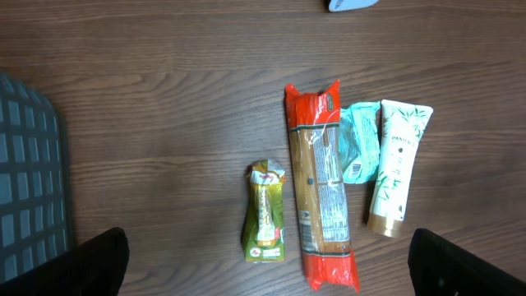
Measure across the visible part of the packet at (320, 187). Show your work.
Actual size ≈ 6.8 cm
Edges: (295, 190), (343, 185)
Apparent size = √((343 - 295)² + (190 - 185)²) = 48 px
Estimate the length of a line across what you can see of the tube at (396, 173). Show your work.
Actual size ≈ 20.6 cm
Edges: (387, 235), (407, 103)
Apparent size = √((407 - 387)² + (235 - 103)²) = 134 px
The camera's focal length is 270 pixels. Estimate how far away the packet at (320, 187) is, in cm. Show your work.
Depth = focal length × actual size / apparent size = 270 × 6.8 / 48 = 38.2 cm
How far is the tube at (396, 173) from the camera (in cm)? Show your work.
Depth = focal length × actual size / apparent size = 270 × 20.6 / 134 = 41.5 cm
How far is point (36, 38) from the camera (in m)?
0.369
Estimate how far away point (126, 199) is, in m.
0.379
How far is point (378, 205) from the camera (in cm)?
39.5
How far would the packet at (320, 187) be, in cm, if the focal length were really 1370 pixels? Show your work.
Depth = focal length × actual size / apparent size = 1370 × 6.8 / 48 = 194.1 cm
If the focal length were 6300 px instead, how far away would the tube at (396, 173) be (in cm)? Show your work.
Depth = focal length × actual size / apparent size = 6300 × 20.6 / 134 = 968.5 cm
